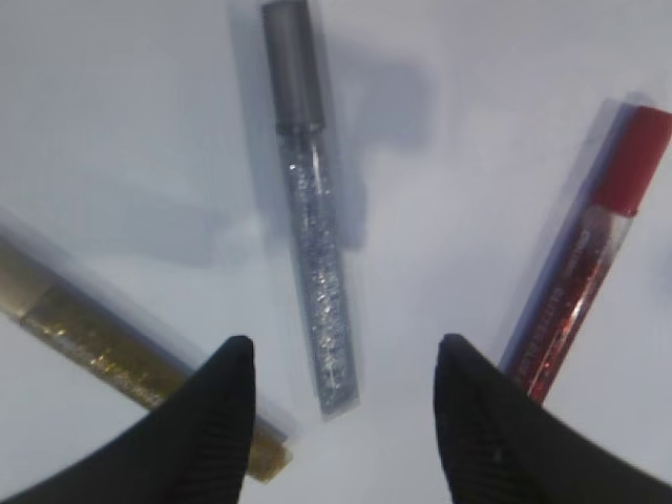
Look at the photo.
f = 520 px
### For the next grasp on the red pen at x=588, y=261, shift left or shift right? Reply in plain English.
To bring the tool in line with the red pen at x=588, y=261, nudge it right.

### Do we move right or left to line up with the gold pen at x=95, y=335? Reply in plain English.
To reach the gold pen at x=95, y=335, the hand has to go left.

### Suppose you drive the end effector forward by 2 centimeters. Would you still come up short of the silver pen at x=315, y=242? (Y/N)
Y

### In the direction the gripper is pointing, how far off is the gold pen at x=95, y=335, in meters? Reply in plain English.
To be level with the gold pen at x=95, y=335, the gripper must still advance 0.027 meters.

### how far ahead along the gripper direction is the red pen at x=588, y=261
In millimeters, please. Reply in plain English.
Looking down the gripper's axis, the fingertips are behind the red pen at x=588, y=261 by 56 millimeters.

